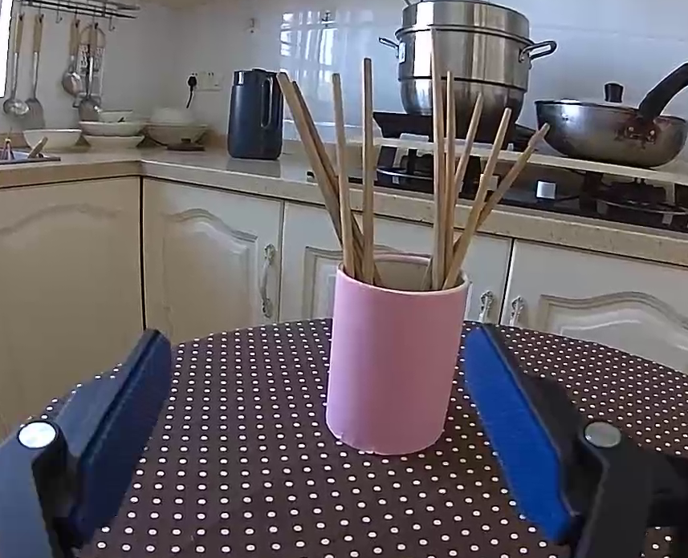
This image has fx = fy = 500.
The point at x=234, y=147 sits 1216 millimeters from the camera.
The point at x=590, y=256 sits 641 millimeters from the camera.
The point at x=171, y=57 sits 1634 millimeters from the camera.
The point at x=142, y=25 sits 1489 millimeters from the camera.
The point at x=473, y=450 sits 304 millimeters from the camera.
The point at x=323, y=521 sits 238 millimeters from the camera.
